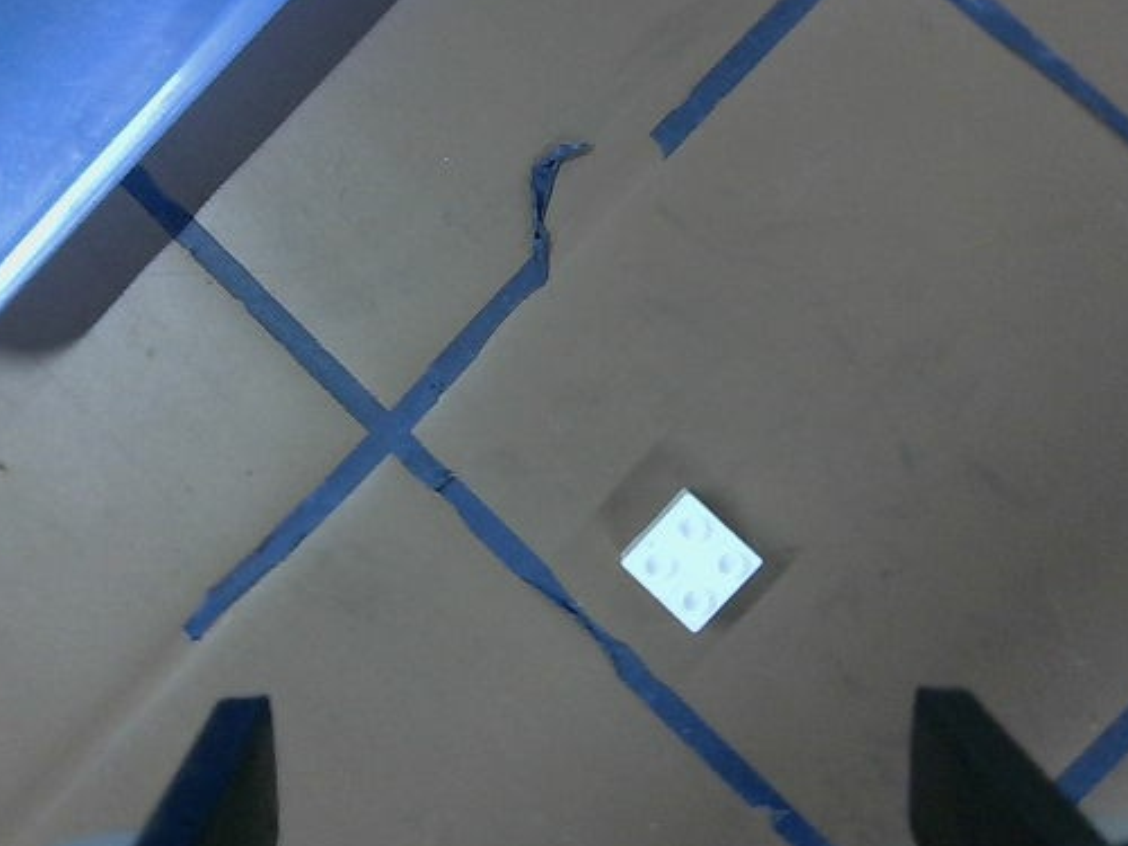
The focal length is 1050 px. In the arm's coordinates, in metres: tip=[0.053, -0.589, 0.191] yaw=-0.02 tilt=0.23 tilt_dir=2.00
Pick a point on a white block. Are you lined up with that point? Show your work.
White block: pixel (689, 558)
Spot straight below the gripper: (608, 564)
Offset right in the picture ≈ 0.026 m
Offset up in the picture ≈ 0.003 m
Picture right, in the arm's axes = (cos(yaw), sin(yaw)) = (cos(-0.02), sin(-0.02)) = (1.000, -0.020)
Picture up, in the arm's axes = (-sin(yaw), cos(yaw)) = (0.020, 1.000)
Move = offset right * picture right + offset up * picture up = 0.026 * (1.000, -0.020) + 0.003 * (0.020, 1.000) = (0.026, 0.002) m
Target = tip + move = (0.053, -0.589) + (0.026, 0.002) = (0.079, -0.587) m
Distance to move = sqrt(0.026^2 + 0.002^2) = 0.026 m
Lined up (within 0.02 m)? 0.026 >= 0.02, so no
